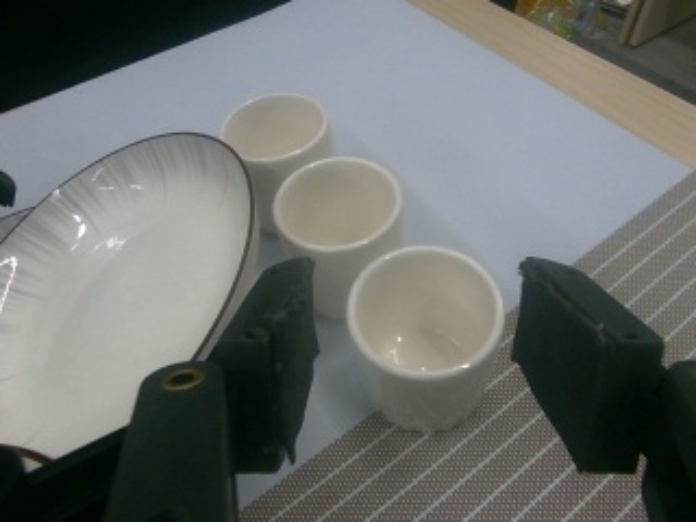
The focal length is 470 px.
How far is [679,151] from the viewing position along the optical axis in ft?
1.093

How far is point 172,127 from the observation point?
0.394m

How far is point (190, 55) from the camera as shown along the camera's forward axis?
46.1 cm

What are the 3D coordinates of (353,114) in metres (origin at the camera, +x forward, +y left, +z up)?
(0.379, -0.005, 0.118)

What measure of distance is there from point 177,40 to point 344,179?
0.413 m

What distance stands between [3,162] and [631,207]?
466 millimetres

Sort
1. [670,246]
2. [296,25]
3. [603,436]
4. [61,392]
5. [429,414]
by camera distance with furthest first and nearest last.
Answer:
[296,25], [670,246], [61,392], [429,414], [603,436]

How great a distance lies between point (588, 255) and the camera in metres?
0.275

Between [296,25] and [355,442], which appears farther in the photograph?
[296,25]

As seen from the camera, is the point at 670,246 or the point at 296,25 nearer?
the point at 670,246

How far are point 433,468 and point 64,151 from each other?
1.206 ft

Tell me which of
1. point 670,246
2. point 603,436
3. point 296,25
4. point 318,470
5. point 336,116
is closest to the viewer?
point 603,436

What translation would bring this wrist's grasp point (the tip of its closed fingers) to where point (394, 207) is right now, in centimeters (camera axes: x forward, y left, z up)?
(11.4, -0.8, 3.2)

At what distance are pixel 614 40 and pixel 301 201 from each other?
69.01 inches

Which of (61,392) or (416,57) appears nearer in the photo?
(61,392)

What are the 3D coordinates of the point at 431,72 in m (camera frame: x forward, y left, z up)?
(0.402, -0.072, 0.162)

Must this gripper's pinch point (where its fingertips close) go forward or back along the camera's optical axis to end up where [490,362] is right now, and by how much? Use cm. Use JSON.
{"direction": "forward", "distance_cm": 7.2}

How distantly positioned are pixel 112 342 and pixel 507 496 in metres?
0.215

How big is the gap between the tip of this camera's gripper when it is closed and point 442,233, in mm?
192

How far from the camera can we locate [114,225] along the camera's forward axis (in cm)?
29.2

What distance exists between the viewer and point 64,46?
517 millimetres

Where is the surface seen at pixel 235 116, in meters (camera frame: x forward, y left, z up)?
(0.282, 0.065, 0.085)

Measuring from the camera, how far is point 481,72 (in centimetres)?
39.5

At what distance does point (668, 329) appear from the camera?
0.242 m

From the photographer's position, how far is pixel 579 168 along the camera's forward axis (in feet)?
1.044

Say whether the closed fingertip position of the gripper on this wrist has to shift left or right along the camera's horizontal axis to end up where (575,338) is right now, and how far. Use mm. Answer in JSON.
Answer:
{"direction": "right", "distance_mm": 22}

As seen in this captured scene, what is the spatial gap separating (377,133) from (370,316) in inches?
7.82
